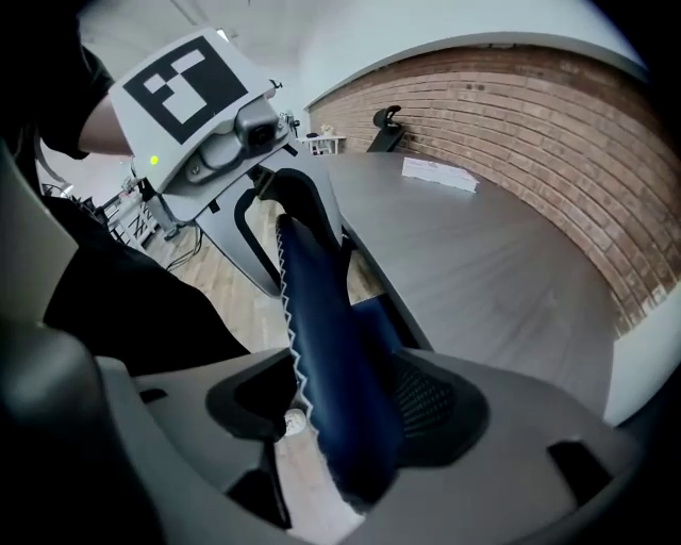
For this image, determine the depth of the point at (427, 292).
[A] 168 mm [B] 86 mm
A
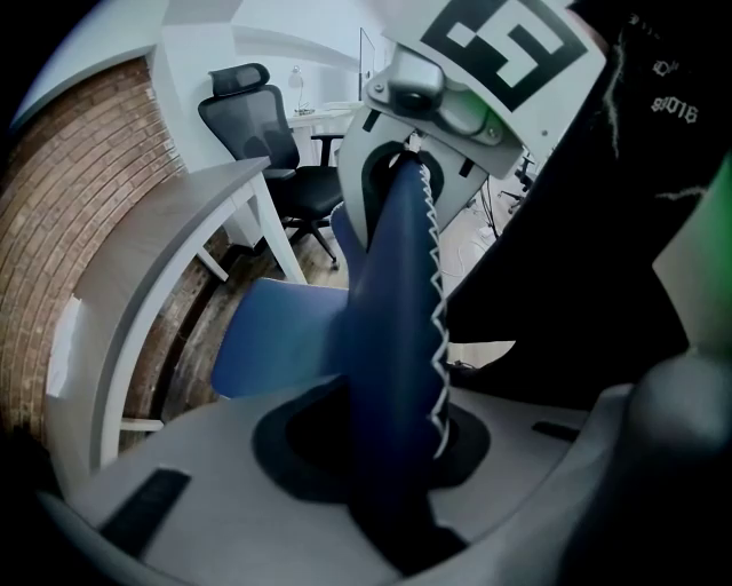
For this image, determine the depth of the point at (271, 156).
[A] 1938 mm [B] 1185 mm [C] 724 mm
C
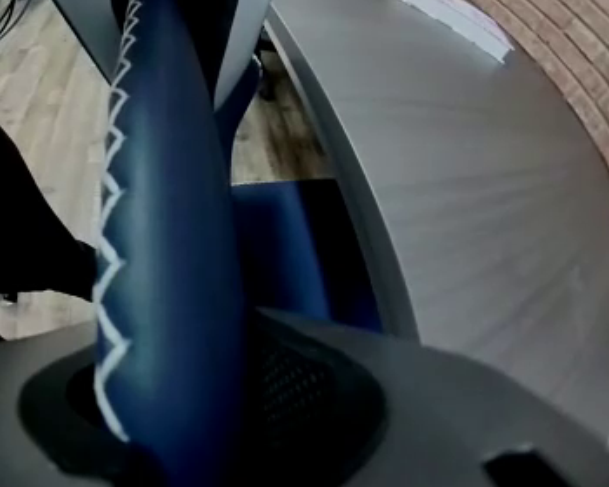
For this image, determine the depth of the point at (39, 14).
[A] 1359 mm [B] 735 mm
B
